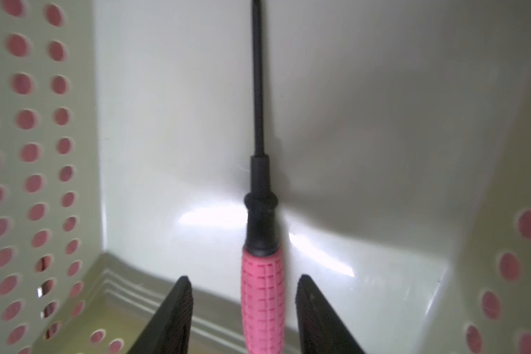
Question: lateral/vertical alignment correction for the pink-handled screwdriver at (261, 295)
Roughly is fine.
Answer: Right 6 mm, down 19 mm.

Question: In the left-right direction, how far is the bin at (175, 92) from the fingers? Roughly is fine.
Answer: Left 37 mm.

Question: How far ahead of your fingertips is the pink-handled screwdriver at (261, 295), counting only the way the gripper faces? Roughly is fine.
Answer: 12 mm.

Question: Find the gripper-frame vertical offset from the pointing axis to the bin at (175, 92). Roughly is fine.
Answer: Up 61 mm.

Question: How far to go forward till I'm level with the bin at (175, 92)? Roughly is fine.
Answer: 57 mm.

